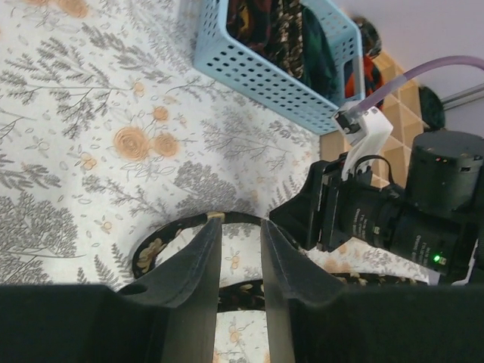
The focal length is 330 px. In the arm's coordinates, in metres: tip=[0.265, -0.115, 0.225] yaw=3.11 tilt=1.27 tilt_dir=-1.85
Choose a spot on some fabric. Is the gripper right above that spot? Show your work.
Fabric: pixel (93, 144)
Going straight down, the gripper lands at: (102, 257)
Offset right in the image ~ -0.025 m
Offset up in the image ~ 0.111 m
Image right, in the arm's axes = (cos(yaw), sin(yaw)) = (cos(3.11), sin(3.11)) = (-1.000, 0.032)
Image up, in the arm's axes = (-sin(yaw), cos(yaw)) = (-0.032, -1.000)
Move = offset right * image right + offset up * image up = -0.025 * (-1.000, 0.032) + 0.111 * (-0.032, -1.000) = (0.021, -0.112) m
Target = tip + move = (0.265, -0.115) + (0.021, -0.112) = (0.286, -0.227) m
Distance to move = sqrt(0.021**2 + (-0.112)**2) = 0.114 m
Lined up (within 0.02 m)? 0.114 >= 0.02, so no
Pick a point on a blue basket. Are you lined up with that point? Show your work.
Blue basket: pixel (226, 60)
Going straight down, the gripper lands at: (102, 257)
Offset right in the image ~ 0.102 m
Offset up in the image ~ 0.247 m
Image right, in the arm's axes = (cos(yaw), sin(yaw)) = (cos(3.11), sin(3.11)) = (-1.000, 0.032)
Image up, in the arm's axes = (-sin(yaw), cos(yaw)) = (-0.032, -1.000)
Move = offset right * image right + offset up * image up = 0.102 * (-1.000, 0.032) + 0.247 * (-0.032, -1.000) = (-0.110, -0.244) m
Target = tip + move = (0.265, -0.115) + (-0.110, -0.244) = (0.155, -0.359) m
Distance to move = sqrt((-0.110)**2 + (-0.244)**2) = 0.268 m
Lined up (within 0.02 m)? 0.268 >= 0.02, so no
